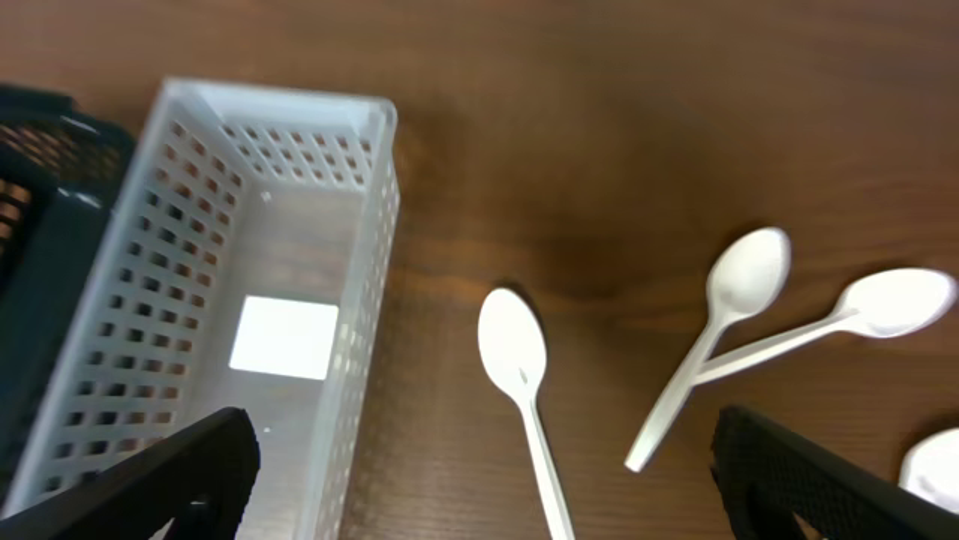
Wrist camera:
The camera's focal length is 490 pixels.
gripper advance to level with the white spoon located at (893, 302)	183 millimetres
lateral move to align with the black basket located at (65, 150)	left: 234 millimetres
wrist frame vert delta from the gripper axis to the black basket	up: 18 millimetres
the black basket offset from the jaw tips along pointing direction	202 millimetres
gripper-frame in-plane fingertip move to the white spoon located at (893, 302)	right: 249 millimetres, down: 67 millimetres
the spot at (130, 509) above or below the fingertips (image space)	below
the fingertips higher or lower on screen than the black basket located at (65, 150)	lower
